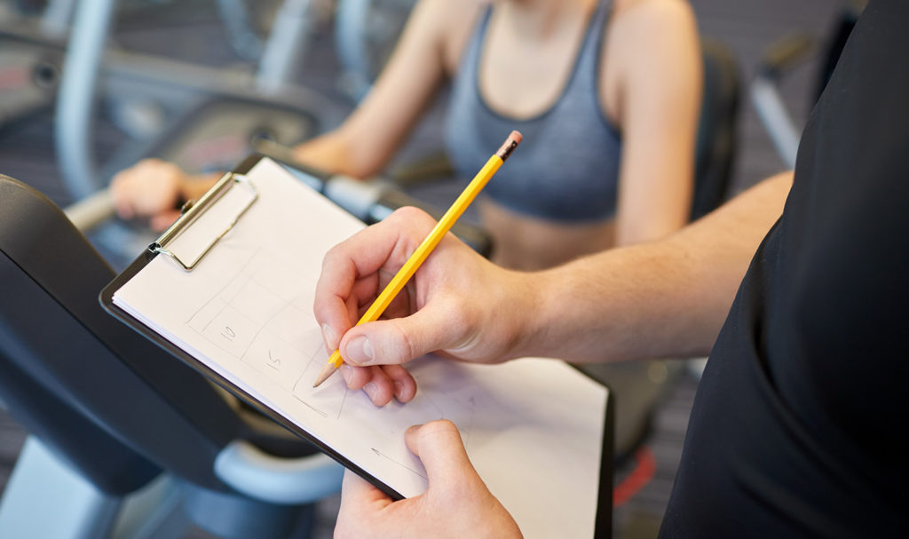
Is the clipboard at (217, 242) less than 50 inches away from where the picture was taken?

Yes

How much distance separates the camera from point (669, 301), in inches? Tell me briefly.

Roughly 23 inches.

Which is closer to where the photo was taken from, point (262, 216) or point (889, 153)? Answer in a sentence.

That would be point (889, 153).

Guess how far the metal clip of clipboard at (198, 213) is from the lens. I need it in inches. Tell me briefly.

Maybe 20 inches.

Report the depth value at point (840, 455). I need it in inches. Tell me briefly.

About 14 inches.

